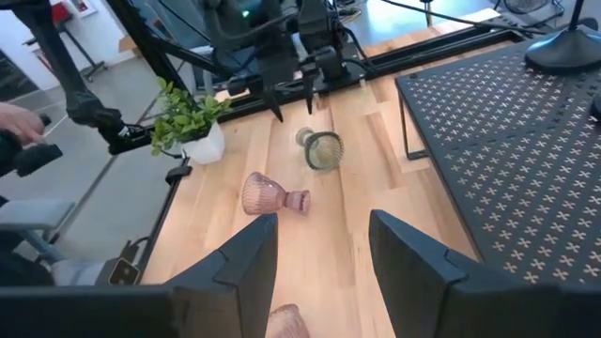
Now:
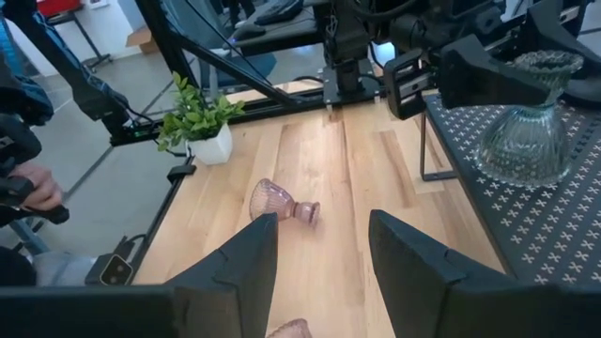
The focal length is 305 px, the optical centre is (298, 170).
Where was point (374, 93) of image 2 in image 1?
[359, 77]
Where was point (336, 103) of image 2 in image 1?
[322, 91]
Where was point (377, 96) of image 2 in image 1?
[362, 79]
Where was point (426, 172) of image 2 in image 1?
[411, 151]
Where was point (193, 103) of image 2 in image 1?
[181, 106]
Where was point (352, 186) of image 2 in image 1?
[341, 171]
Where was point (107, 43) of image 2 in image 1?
[100, 51]
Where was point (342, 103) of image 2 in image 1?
[328, 90]
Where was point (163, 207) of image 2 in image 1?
[164, 209]
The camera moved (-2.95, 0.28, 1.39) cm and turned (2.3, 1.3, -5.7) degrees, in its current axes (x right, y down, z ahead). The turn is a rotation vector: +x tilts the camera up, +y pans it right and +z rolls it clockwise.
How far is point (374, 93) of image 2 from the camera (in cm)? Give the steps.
In image 1: (359, 77)
Lens distortion: small
Corrected for the turn = (359, 77) rotated by (-2.3, -1.3, 5.7) degrees = (359, 97)
Disparity in x = 359 - 374 = -15 px
Pixels from centre = 359 - 298 = 61 px
Depth = (focal length × move right - pixels from centre × move ahead) / disparity = (305 × (-2.95) - 61 × 1.39) / (-15) = (-899.75 - 84.79) / (-15) = -984.54 / (-15) = 65.6 cm
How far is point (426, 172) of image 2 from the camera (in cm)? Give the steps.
In image 1: (411, 151)
Lens distortion: small
Corrected for the turn = (411, 151) rotated by (-2.3, -1.3, 5.7) degrees = (404, 174)
Disparity in x = 404 - 426 = -22 px
Pixels from centre = 404 - 298 = 106 px
Depth = (focal length × move right - pixels from centre × move ahead) / disparity = (305 × (-2.95) - 106 × 1.39) / (-22) = (-899.75 - 147.34) / (-22) = -1047.09 / (-22) = 47.6 cm
